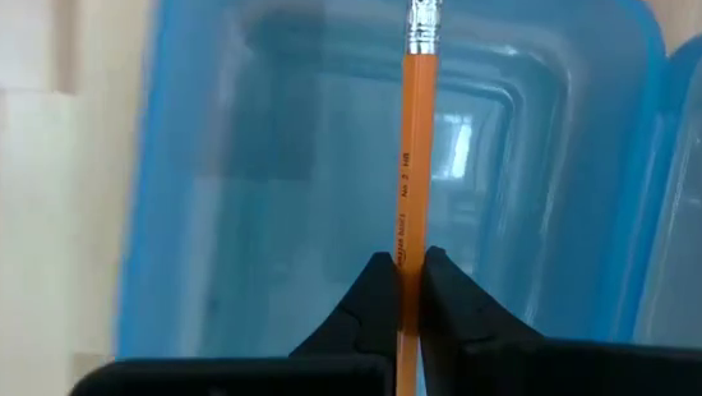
- foreground pick, the orange pencil at (412, 148) vs the spot at (626, 190): the orange pencil at (412, 148)
- distance from camera to the spot at (486, 378): 5.3 cm
- the spot at (277, 46) observed depth: 14.6 cm
- the spot at (59, 316) depth from viewpoint: 15.7 cm
- measured distance the orange pencil at (412, 148) to the spot at (10, 353): 17.6 cm
- the spot at (10, 353) distance from viewpoint: 15.8 cm
- camera depth of the spot at (3, 215): 15.4 cm
